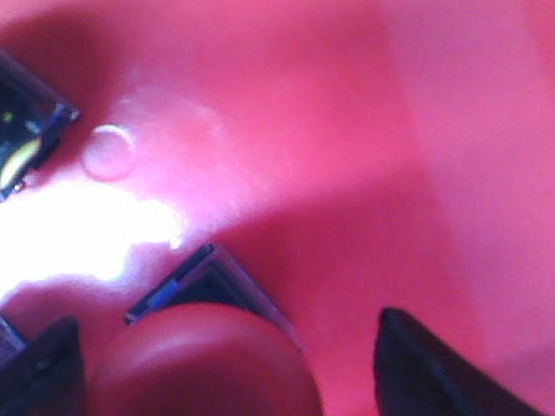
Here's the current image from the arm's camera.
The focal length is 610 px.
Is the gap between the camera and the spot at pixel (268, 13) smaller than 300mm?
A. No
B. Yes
B
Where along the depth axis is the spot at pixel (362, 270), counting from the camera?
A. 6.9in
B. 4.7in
A
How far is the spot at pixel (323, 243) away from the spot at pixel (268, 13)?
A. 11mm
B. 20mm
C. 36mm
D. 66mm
D
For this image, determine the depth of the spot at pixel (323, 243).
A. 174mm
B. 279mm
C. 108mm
A
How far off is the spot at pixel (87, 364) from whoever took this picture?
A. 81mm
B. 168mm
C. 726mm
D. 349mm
B
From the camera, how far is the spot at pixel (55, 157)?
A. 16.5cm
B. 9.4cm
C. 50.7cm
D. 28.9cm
A
